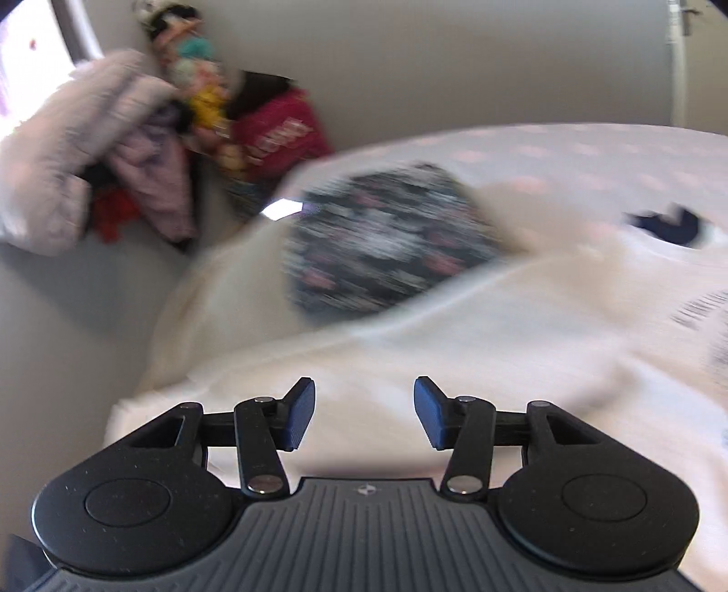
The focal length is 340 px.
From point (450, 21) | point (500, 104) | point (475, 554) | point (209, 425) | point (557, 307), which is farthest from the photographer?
point (500, 104)

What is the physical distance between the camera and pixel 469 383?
0.319m

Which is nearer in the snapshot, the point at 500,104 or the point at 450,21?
the point at 450,21

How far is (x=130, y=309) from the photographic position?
106.4 centimetres

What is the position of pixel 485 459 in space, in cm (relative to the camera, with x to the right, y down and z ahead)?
(2.8, 3.6, 6.9)

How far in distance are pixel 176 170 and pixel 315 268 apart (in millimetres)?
1066

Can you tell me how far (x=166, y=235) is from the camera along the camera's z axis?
1114mm

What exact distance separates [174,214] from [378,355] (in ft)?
3.661

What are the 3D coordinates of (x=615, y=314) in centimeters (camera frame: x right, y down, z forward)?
(30.0, 1.3, 32.5)

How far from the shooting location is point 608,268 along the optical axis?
376 mm

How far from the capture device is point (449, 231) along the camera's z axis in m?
0.380

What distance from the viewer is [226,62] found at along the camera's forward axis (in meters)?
1.280

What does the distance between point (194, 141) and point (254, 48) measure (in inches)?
21.82

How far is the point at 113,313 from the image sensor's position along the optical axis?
0.983 metres

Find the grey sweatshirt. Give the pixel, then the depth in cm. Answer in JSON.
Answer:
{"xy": [455, 355], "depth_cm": 33.3}

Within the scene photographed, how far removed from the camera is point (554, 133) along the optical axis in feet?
2.257

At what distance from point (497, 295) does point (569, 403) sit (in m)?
0.131

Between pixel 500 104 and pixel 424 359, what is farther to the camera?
pixel 500 104
